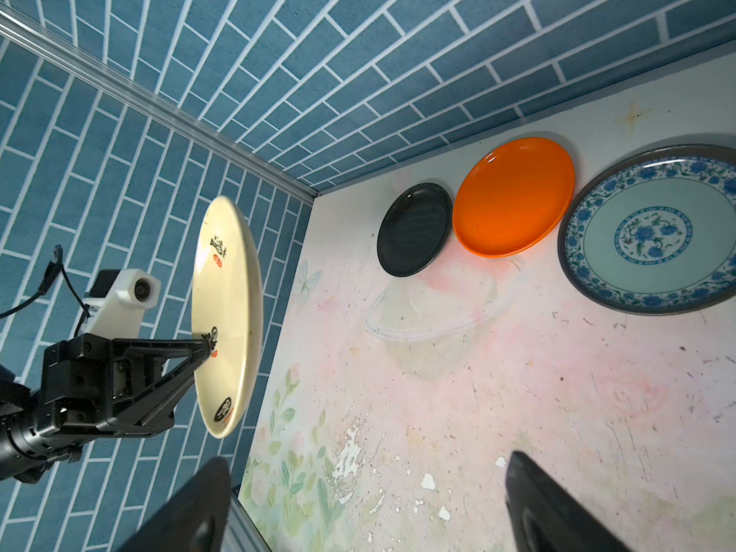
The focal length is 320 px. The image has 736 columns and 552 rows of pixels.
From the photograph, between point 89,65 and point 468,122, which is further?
point 89,65

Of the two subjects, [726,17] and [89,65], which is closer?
[726,17]

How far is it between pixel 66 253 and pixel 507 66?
764mm

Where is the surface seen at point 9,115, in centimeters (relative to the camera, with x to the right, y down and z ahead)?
(-59.2, -24.7, 52.2)

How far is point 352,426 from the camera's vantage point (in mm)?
510

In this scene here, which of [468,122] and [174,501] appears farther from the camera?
[468,122]

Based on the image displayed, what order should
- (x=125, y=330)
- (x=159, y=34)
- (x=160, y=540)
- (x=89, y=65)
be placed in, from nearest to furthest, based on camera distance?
(x=160, y=540), (x=125, y=330), (x=159, y=34), (x=89, y=65)

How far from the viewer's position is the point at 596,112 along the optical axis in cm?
37.7

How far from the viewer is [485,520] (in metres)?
0.33

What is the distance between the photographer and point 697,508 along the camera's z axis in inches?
9.21

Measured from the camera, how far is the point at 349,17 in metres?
0.39

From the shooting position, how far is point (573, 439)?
301 millimetres

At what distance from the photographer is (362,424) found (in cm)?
49.5

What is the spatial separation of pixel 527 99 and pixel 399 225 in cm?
24.2

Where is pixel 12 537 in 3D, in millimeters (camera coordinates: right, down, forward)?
(-606, 415, 505)

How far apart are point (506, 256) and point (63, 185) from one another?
2.463ft

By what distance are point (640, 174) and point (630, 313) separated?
0.13m

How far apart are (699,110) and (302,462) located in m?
0.69

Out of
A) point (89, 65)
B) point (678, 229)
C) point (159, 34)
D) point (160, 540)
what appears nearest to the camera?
point (160, 540)

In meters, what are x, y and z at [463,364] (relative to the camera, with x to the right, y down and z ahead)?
(0.122, 0.107, 0.403)

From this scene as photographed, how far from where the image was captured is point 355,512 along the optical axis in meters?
0.46

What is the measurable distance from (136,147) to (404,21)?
1.868ft

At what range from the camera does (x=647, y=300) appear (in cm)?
28.7
